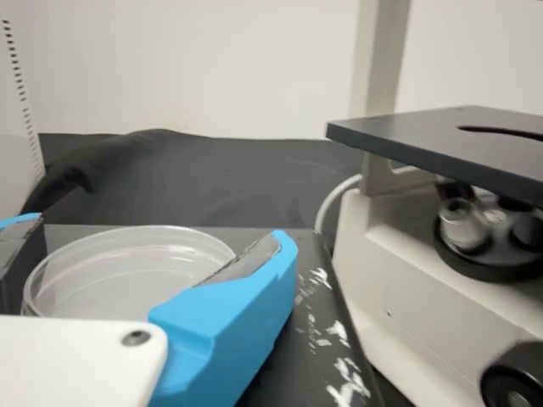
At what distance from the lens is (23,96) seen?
56.7 cm

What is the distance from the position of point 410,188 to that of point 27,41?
3.727 ft

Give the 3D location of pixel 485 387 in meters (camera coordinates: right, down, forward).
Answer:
(0.117, 0.102, 0.205)

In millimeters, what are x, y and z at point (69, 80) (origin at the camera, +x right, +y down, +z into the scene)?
(-576, -348, 1065)

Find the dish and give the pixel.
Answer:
(127,271)

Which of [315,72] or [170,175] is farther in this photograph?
[315,72]

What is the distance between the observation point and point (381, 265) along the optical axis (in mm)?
302

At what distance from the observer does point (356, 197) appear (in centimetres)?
31.5

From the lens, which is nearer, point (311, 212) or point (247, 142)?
point (311, 212)

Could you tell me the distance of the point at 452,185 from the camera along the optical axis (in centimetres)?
26.0

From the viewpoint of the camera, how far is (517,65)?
843mm

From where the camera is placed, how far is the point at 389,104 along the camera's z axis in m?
0.350

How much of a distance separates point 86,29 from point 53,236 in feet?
3.272

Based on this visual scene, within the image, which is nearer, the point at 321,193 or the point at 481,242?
the point at 481,242

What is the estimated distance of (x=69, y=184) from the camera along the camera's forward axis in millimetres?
603

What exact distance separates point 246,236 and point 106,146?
25.20 inches

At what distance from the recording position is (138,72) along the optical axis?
41.46 inches

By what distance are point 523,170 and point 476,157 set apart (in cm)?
2.5
